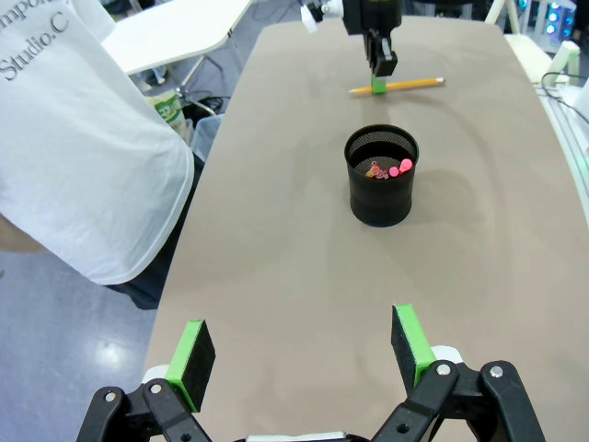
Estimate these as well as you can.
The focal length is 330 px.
the yellow pencil-the pen holder closer to camera = the pen holder
true width of the pen holder = 3 inches
longest extent of the pen holder = 5 inches
